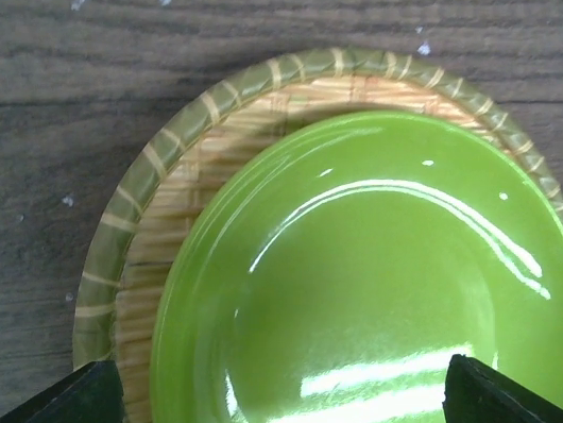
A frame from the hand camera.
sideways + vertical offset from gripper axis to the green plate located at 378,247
The move is 33 mm to the right and 8 mm up.

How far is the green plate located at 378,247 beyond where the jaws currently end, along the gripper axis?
I'd say 54 mm.

